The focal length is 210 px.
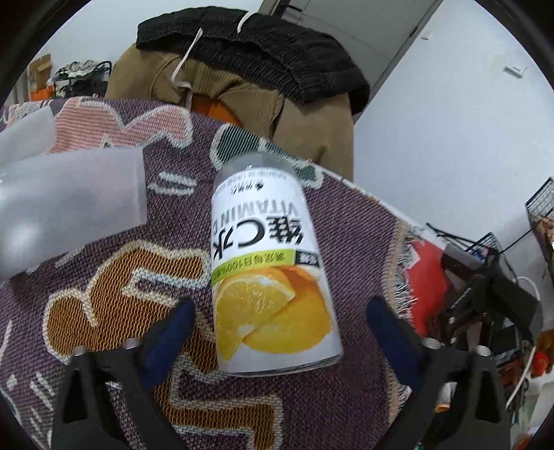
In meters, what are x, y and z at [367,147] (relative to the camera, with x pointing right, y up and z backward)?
(0.504, 0.523, -1.085)

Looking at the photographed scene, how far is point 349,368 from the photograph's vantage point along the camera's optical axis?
0.13 meters

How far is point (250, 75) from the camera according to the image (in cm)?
27.6

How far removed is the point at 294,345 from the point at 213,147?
16.6 cm

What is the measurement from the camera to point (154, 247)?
129mm

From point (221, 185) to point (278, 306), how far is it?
80mm

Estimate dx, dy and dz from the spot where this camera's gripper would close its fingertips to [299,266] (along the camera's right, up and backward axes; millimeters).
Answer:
(7, 24, 38)

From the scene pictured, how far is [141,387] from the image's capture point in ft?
0.14

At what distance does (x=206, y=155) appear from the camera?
0.17m

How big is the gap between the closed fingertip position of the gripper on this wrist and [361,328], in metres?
0.08

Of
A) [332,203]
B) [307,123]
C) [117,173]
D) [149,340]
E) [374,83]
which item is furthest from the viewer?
[374,83]

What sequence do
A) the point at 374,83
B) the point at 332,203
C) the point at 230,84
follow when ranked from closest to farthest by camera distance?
1. the point at 332,203
2. the point at 230,84
3. the point at 374,83

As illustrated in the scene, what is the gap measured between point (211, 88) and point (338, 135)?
25.1cm

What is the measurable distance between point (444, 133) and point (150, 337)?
93.1cm

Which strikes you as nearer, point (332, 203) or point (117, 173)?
point (117, 173)

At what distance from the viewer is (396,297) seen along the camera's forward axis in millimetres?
187

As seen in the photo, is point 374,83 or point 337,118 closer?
point 337,118

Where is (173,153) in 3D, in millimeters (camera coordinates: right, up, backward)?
(-95, 74, -162)

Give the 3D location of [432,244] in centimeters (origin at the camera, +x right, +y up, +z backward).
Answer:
(25.3, -1.1, -28.9)

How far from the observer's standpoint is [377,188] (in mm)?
928

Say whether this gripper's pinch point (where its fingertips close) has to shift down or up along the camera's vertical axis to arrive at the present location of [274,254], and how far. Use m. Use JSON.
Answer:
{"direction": "up", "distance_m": 0.029}

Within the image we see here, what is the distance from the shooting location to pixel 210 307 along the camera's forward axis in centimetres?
12.6

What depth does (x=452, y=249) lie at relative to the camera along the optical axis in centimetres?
26.3

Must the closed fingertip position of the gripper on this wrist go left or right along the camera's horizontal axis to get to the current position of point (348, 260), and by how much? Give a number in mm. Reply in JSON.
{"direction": "right", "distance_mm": 61}

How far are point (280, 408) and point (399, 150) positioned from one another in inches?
40.65

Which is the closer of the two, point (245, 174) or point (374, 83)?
point (245, 174)

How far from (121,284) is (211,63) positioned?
1.261 feet
